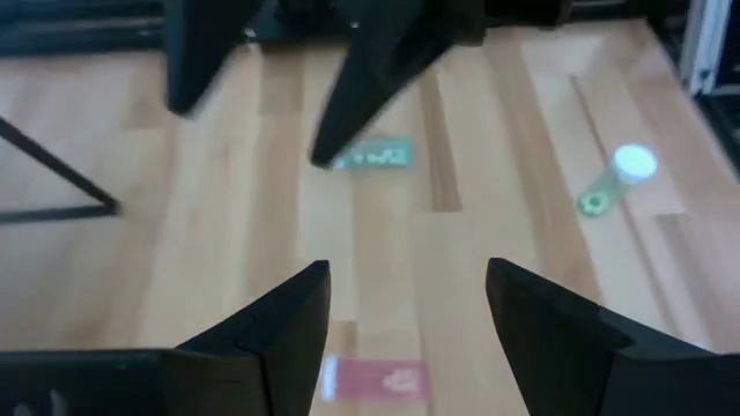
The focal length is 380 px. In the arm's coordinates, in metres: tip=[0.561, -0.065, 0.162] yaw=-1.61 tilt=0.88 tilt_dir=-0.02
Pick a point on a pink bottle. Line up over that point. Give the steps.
Pink bottle: pixel (370, 378)
Spot straight below the gripper: (395, 362)
Offset right in the picture ~ -0.016 m
Offset up in the picture ~ -0.010 m
Picture right, in the arm's axes = (cos(yaw), sin(yaw)) = (cos(-1.61), sin(-1.61)) = (-0.039, -0.999)
Picture up, in the arm's axes = (-sin(yaw), cos(yaw)) = (0.999, -0.039)
Move = offset right * picture right + offset up * picture up = -0.016 * (-0.039, -0.999) + (-0.010) * (0.999, -0.039) = (-0.009, 0.016) m
Target = tip + move = (0.561, -0.065) + (-0.009, 0.016) = (0.552, -0.049) m
Length of the move = sqrt((-0.009)**2 + 0.016**2) = 0.018 m
Lined up already (within 0.02 m)? 0.018 < 0.02, so yes
